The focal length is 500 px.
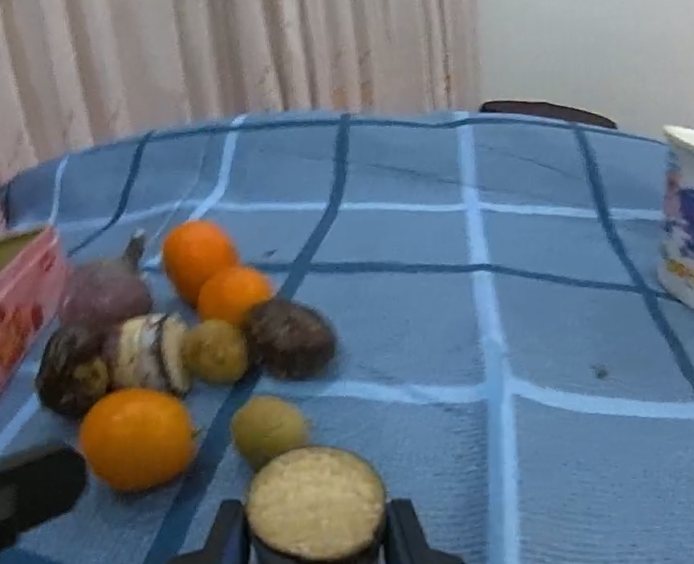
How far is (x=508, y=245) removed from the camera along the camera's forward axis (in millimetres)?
300

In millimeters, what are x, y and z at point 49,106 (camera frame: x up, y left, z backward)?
(470, 695, -988)

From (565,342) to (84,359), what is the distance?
0.209 m

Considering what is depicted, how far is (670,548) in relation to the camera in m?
0.116

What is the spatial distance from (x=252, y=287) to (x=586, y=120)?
199.2cm

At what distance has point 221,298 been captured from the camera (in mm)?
216

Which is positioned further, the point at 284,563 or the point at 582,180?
the point at 582,180

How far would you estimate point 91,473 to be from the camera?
158 millimetres

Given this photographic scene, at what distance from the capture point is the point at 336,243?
1.045 ft

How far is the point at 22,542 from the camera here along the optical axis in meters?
0.128

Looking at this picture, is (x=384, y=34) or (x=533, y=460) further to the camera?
(x=384, y=34)

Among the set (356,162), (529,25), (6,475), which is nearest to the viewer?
(6,475)

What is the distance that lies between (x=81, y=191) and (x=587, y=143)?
0.483 metres

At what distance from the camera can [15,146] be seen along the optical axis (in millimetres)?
936

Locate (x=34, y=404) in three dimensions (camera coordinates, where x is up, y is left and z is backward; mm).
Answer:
(-52, 150, -196)

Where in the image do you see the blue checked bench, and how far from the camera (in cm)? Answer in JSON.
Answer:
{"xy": [569, 484], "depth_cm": 14.2}

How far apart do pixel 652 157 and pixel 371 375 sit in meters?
0.341

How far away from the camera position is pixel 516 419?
0.554 ft
